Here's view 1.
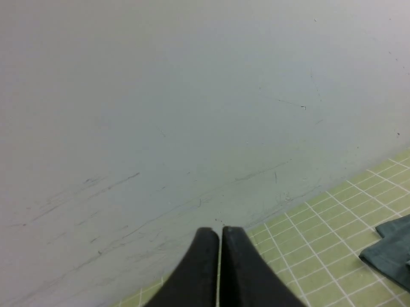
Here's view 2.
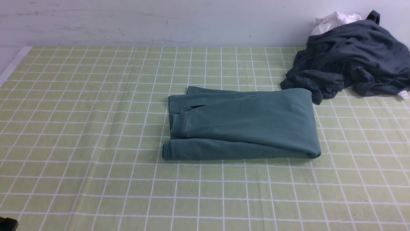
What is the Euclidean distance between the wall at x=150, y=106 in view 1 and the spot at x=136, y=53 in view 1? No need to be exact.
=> 0.09 meters
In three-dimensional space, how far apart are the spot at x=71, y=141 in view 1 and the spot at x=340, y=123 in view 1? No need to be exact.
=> 0.51 meters
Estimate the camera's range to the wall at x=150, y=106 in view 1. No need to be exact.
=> 0.67 meters
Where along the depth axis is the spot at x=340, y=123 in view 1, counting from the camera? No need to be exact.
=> 0.76 meters
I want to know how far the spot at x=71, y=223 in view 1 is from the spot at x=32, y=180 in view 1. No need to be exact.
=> 0.11 meters
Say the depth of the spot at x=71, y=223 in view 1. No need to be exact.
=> 0.73 meters
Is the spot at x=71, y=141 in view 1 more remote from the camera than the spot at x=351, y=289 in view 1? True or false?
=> True
